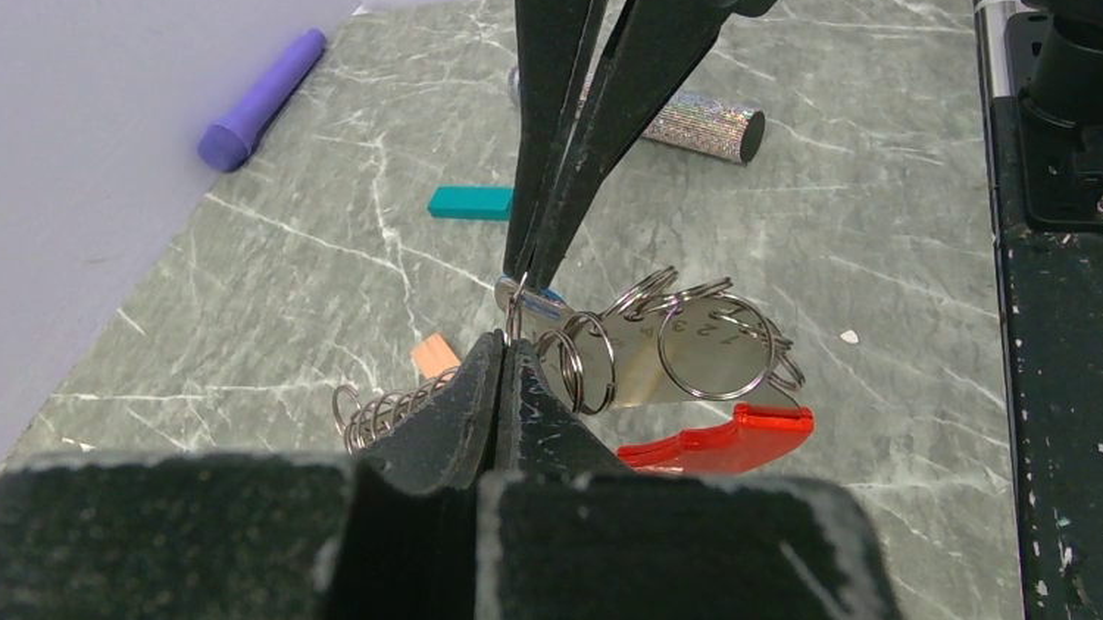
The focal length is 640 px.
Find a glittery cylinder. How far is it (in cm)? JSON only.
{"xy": [703, 125], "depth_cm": 46.3}
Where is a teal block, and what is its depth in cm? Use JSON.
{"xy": [461, 202], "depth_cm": 52.2}
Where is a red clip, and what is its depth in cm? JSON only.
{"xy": [733, 447], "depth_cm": 16.4}
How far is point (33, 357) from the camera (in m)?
0.552
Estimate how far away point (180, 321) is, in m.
0.565
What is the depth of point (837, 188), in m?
0.426
